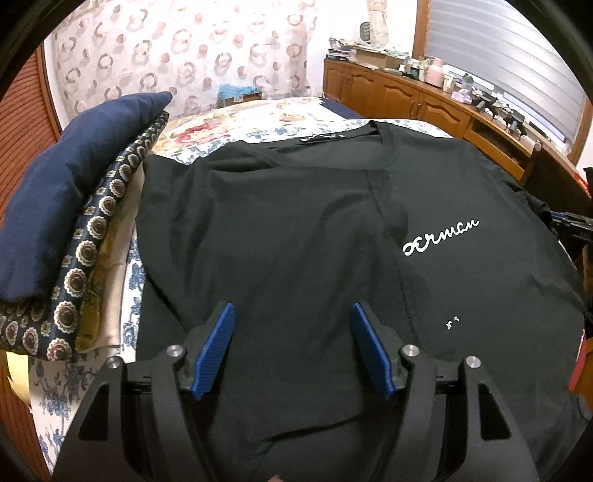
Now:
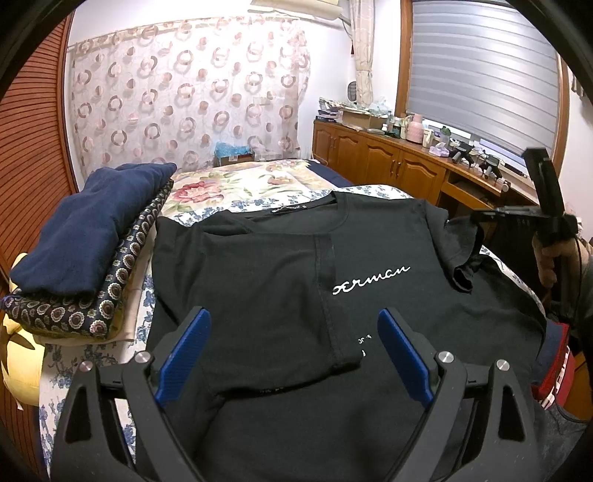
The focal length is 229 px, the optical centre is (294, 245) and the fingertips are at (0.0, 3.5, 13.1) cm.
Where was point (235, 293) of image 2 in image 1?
[267, 256]
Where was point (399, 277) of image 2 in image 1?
[471, 233]
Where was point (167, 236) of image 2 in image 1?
[159, 180]
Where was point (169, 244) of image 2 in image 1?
[162, 191]
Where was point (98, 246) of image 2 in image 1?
[46, 214]
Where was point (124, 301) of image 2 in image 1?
[98, 289]
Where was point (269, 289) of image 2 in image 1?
[320, 249]
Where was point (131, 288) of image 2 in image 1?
[109, 265]
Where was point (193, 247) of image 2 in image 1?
[197, 191]
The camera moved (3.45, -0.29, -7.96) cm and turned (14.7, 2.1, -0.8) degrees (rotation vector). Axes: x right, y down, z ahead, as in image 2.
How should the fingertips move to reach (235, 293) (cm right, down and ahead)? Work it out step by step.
Match in image 1: (267, 256)
Lens distortion: small
With the camera's turn undone = (267, 256) rotated by (-14.7, -2.1, 0.8) degrees = (256, 317)
Parallax in y = 317 - 293 = 24 px
Pixels from centre = 317 - 245 = 72 px
Depth = (focal length · move down - pixels from centre · move ahead) / parallax = (229 · (-0.29) - 72 · (-7.96)) / 24 = (-66.41 - (-573.12)) / 24 = 506.71 / 24 = 21.1 cm
Right of the camera ≈ -5.7 cm
Down from the camera ≈ 4.6 cm
From the fingertips = (right, down, depth) - fingertips = (-5.7, 4.6, 21.1) - (0.0, 3.5, 13.1) = (-5.7, 1.1, 8.0) cm
Is that point where the fingertips would close? no
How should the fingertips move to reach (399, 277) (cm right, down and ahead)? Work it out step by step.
Match in image 1: (471, 233)
Lens distortion: too large to triangulate
Depth by eye ≈ 24.7 cm
Right of the camera ≈ 12.4 cm
Down from the camera ≈ 3.7 cm
From the fingertips = (right, down, depth) - fingertips = (12.4, 3.7, 24.7) - (0.0, 3.5, 13.1) = (12.4, 0.2, 11.6) cm
Is that point where the fingertips would close? no
